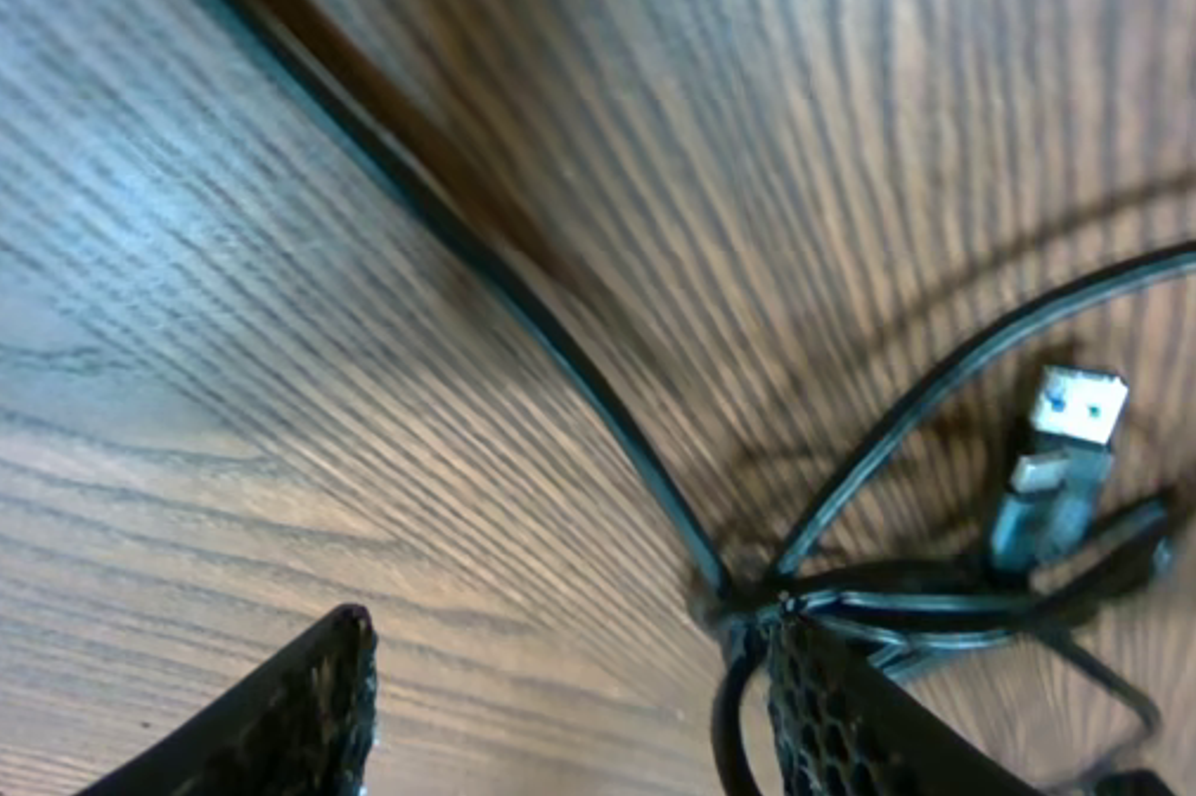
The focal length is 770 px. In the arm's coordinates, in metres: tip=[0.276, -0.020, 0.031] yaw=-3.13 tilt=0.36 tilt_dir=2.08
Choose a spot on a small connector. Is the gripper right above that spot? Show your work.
Small connector: pixel (1062, 467)
Where the gripper would land: (530, 403)
Offset right in the image ~ 0.102 m
Offset up in the image ~ -0.025 m
Image right, in the arm's axes = (cos(yaw), sin(yaw)) = (cos(-3.13), sin(-3.13)) = (-1.000, -0.012)
Image up, in the arm's axes = (-sin(yaw), cos(yaw)) = (0.012, -1.000)
Move = offset right * image right + offset up * image up = 0.102 * (-1.000, -0.012) + (-0.025) * (0.012, -1.000) = (-0.102, 0.024) m
New position = tip + move = (0.276, -0.020) + (-0.102, 0.024) = (0.174, 0.004) m
Distance to move = sqrt((-0.102)**2 + 0.024**2) = 0.105 m
Lined up (within 0.02 m)? 0.105 >= 0.02, so no
